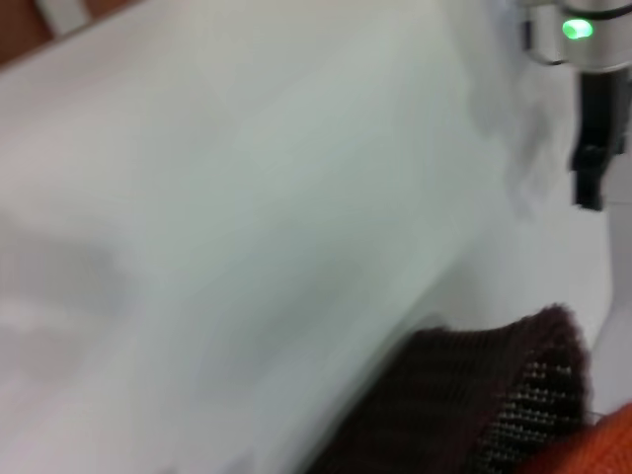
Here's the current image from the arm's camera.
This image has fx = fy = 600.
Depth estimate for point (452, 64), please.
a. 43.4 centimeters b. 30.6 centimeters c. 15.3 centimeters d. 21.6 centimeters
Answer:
a
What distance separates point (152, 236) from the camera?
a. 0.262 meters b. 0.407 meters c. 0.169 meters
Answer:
a
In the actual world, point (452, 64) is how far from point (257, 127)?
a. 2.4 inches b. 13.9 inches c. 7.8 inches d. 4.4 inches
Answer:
c
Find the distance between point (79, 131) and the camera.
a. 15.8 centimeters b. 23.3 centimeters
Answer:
b
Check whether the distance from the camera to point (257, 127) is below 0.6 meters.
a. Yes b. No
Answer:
a
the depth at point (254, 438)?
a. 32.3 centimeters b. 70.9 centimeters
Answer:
a
